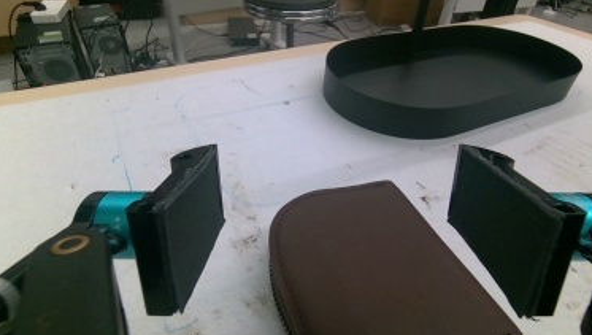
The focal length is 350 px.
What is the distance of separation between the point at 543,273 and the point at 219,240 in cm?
16.1

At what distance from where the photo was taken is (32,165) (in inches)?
9.62

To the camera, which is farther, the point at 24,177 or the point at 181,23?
the point at 181,23

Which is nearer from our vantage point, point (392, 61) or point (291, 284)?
point (291, 284)

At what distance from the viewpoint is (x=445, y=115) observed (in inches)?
10.61

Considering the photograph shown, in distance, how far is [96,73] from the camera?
1.393 meters

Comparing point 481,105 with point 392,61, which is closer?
point 481,105

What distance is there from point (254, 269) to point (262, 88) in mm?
207

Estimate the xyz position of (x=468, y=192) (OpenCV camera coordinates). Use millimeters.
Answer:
(53, 8, 103)

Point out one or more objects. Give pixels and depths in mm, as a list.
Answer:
- brown pouch [383,269]: 153 mm

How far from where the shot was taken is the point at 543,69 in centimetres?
39.4

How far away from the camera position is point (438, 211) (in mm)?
220

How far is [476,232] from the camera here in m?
0.097

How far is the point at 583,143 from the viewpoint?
0.941 feet

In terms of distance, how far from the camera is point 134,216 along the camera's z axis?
0.071 meters

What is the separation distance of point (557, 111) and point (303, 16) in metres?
0.852

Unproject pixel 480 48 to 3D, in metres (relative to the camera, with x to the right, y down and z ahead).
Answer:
(0.242, -0.156, 0.440)

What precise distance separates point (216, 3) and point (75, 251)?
6.763 ft
